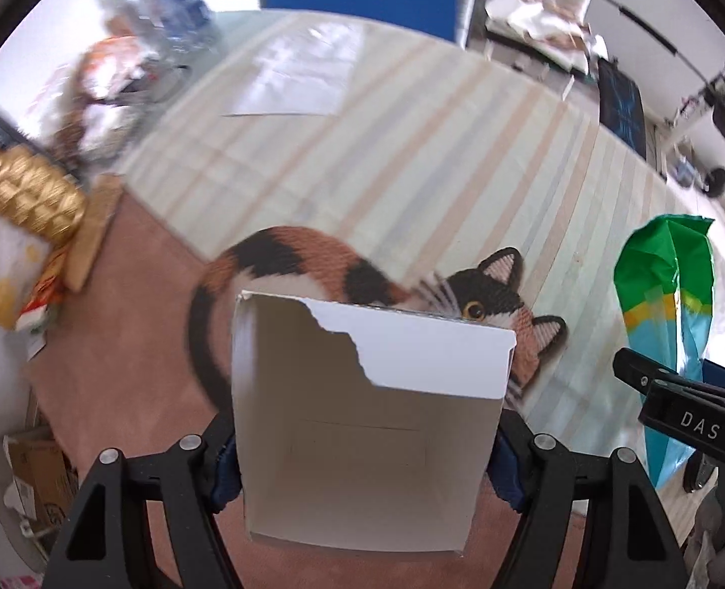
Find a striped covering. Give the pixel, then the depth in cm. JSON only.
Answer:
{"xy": [414, 168], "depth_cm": 29.5}

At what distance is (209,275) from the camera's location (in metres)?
0.272

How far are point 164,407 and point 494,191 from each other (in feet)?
1.294

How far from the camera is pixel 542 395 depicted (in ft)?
0.767

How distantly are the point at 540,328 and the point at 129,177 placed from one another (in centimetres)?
51.6

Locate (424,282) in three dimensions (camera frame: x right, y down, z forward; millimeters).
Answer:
(53, -10, 262)

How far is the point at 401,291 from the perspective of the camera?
0.260 meters

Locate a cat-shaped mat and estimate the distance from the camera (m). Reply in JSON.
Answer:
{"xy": [314, 263], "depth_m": 0.269}

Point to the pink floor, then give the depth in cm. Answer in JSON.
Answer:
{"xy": [128, 319], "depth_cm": 26.6}

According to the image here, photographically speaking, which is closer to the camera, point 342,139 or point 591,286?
point 591,286

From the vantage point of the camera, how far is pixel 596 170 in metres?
0.292

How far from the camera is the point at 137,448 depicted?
232 millimetres

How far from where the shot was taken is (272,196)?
0.290m

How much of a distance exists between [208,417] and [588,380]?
361mm

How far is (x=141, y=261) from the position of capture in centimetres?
28.1

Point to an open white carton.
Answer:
[364,439]

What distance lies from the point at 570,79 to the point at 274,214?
1843mm

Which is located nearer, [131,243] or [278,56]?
[131,243]

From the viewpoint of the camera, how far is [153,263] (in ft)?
0.915

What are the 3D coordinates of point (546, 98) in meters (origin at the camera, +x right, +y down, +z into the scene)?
(0.262, -0.285, 0.321)
